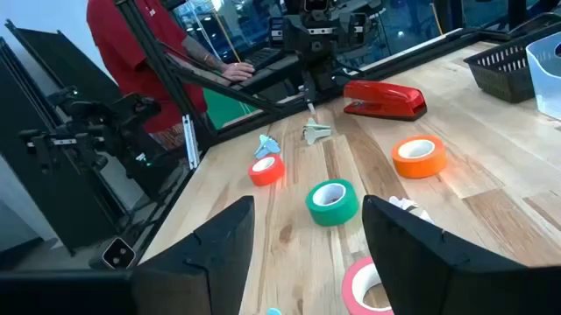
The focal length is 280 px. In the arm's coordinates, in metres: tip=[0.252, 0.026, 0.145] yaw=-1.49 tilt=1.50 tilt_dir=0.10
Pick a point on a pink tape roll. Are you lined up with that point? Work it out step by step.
Pink tape roll: at (361, 279)
Where the gripper would land, going straight down: below the image
Gap right in the image ≈ -0.002 m
Gap up in the image ≈ 0.082 m
Image right, in the arm's axes = (cos(yaw), sin(yaw)) = (cos(-1.49), sin(-1.49)) = (0.081, -0.997)
Image up, in the arm's axes = (-sin(yaw), cos(yaw)) = (0.997, 0.081)
Move = gap right × image right + gap up × image up = -0.002 × (0.081, -0.997) + 0.082 × (0.997, 0.081) = (0.082, 0.009) m
Goal = tip + move = (0.252, 0.026) + (0.082, 0.009) = (0.334, 0.035) m
Distance to move = √(0.082² + 0.009²) = 0.082 m
Lined up (within 0.02 m)? 0.082 ≥ 0.02, so no
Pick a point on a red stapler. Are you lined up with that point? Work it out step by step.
Red stapler: at (387, 101)
Where the gripper would land, going straight down: below the image
Gap right in the image ≈ 0.134 m
Gap up in the image ≈ 0.402 m
Image right, in the arm's axes = (cos(yaw), sin(yaw)) = (cos(-1.49), sin(-1.49)) = (0.081, -0.997)
Image up, in the arm's axes = (-sin(yaw), cos(yaw)) = (0.997, 0.081)
Move = gap right × image right + gap up × image up = 0.134 × (0.081, -0.997) + 0.402 × (0.997, 0.081) = (0.412, -0.101) m
Goal = tip + move = (0.252, 0.026) + (0.412, -0.101) = (0.664, -0.075) m
Distance to move = √(0.412² + (-0.101)²) = 0.424 m
Lined up (within 0.02 m)? 0.424 ≥ 0.02, so no
